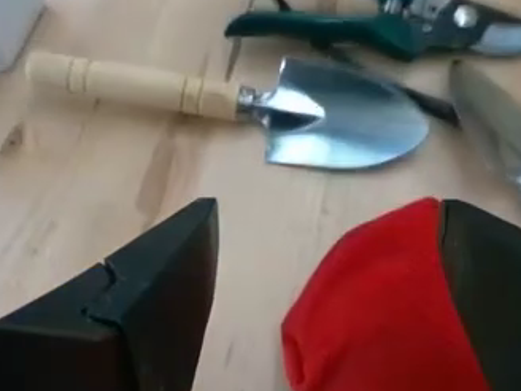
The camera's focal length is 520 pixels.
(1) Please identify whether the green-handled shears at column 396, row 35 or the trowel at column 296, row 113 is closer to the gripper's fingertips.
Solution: trowel
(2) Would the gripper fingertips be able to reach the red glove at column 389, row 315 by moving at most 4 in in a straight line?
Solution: Yep.
